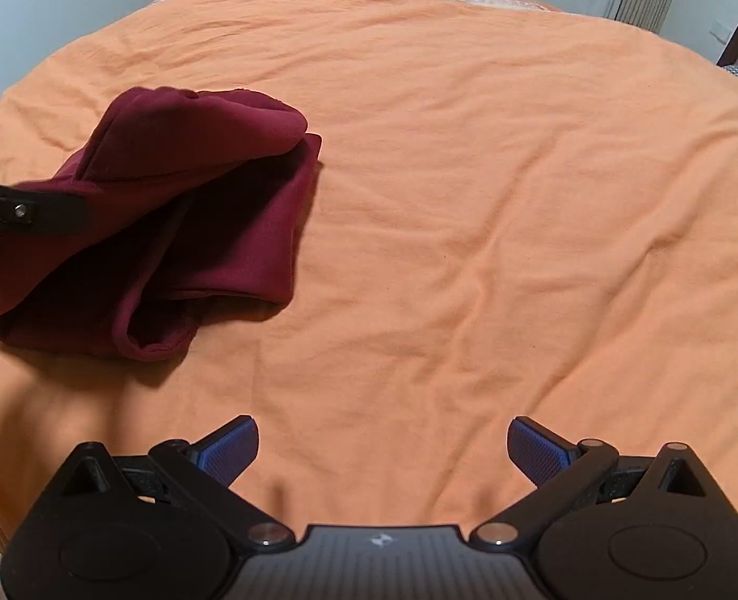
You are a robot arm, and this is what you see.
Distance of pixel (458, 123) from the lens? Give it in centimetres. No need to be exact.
roughly 35 centimeters
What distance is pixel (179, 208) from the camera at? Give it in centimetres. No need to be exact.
roughly 23 centimeters
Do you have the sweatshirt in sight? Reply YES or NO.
YES
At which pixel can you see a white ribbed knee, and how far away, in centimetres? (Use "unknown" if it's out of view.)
unknown
